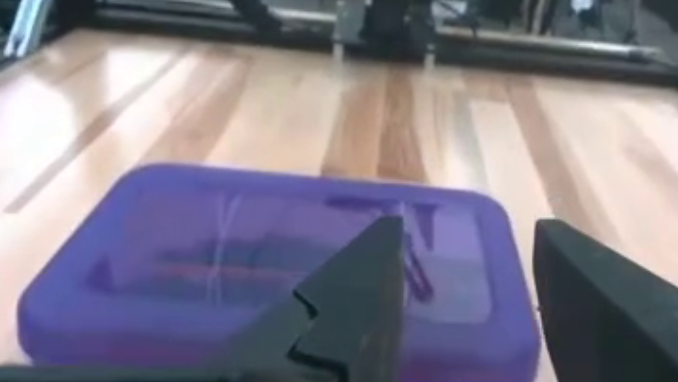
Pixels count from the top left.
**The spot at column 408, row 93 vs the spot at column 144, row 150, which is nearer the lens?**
the spot at column 144, row 150

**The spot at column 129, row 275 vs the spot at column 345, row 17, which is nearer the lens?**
the spot at column 129, row 275

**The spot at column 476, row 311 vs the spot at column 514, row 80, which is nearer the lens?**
the spot at column 476, row 311

